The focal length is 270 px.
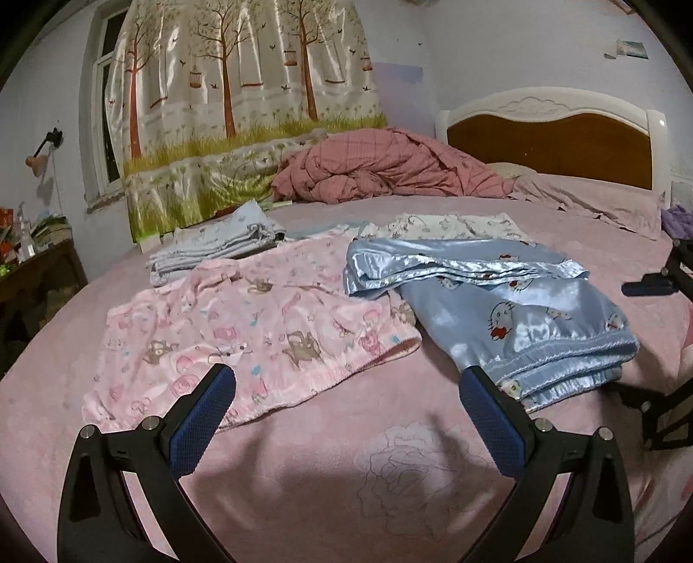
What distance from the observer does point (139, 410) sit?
0.507ft

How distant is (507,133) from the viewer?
1019 millimetres

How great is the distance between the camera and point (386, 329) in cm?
21.0

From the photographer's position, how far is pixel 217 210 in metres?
1.17

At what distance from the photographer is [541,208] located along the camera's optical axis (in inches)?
24.33

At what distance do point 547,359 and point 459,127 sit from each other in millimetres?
1676

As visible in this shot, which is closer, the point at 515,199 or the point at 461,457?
the point at 461,457

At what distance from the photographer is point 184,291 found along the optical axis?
1.150 feet

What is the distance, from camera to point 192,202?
1.03 metres

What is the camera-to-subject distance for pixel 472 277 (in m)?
0.25

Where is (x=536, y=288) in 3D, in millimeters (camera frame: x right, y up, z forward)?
(189, 1, 214)

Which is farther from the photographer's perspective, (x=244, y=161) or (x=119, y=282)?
(x=244, y=161)

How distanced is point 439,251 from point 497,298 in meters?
0.14

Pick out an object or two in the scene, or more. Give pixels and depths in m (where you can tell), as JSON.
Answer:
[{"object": "crumpled red quilt", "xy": [381, 173], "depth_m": 1.020}, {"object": "headboard", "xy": [550, 139], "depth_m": 0.803}, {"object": "side table", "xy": [39, 269]}, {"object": "curtain", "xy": [243, 108], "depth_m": 1.020}, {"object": "folded grey-white garment", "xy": [217, 247], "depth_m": 0.477}, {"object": "white printed garment", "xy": [446, 225], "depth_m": 0.535}]

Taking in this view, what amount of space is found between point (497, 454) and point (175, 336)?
1.022ft

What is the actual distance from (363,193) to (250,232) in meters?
0.64

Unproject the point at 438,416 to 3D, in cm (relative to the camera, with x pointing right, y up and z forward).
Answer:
(5.9, -8.1, 14.7)

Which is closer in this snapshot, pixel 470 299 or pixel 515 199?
pixel 470 299
